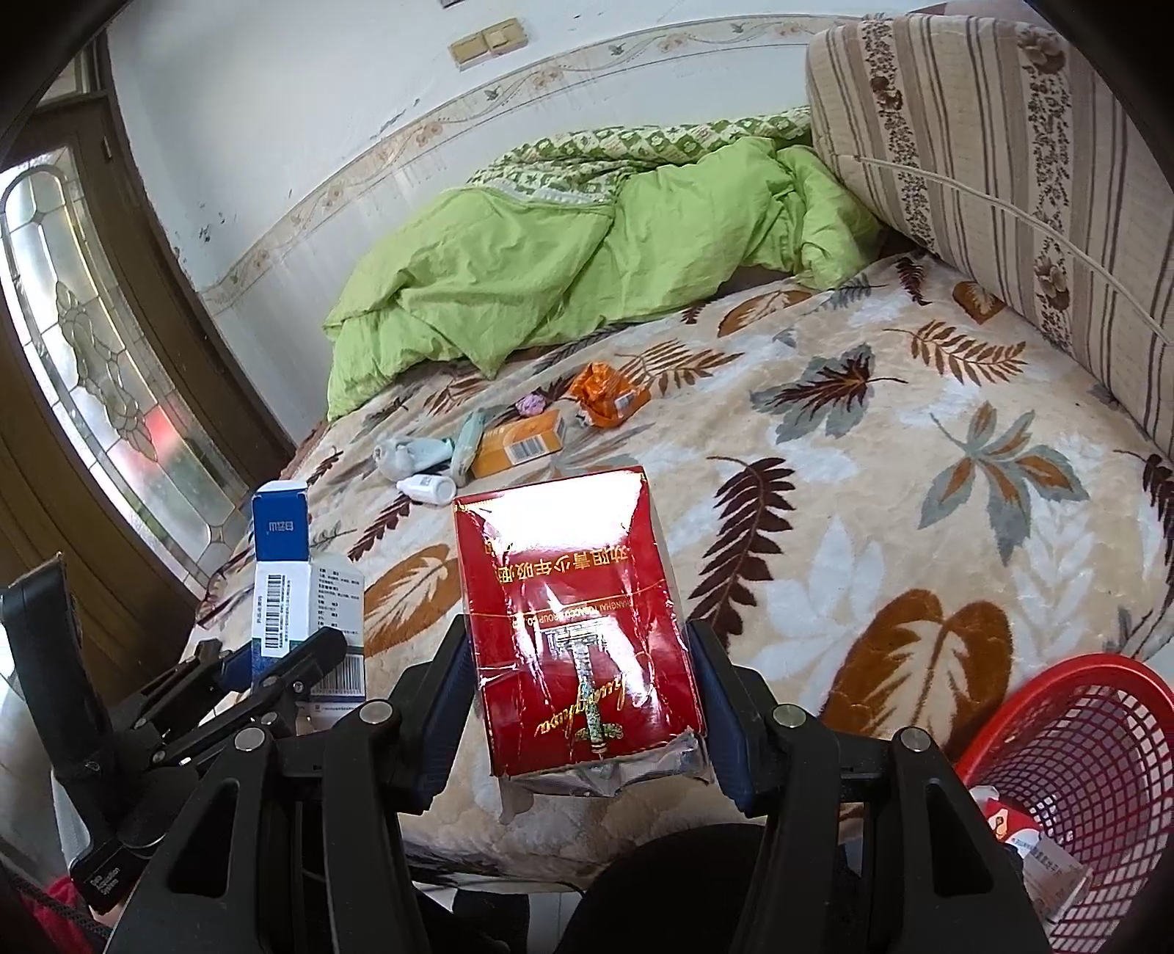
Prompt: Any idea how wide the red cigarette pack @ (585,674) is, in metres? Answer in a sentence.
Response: For the red cigarette pack @ (585,674), the width is 0.051 meters.

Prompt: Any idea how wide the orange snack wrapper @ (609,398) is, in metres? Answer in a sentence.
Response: For the orange snack wrapper @ (609,398), the width is 0.056 meters.

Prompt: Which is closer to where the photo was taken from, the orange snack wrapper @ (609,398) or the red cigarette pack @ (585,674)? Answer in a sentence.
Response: Between the orange snack wrapper @ (609,398) and the red cigarette pack @ (585,674), the lens is nearest to the red cigarette pack.

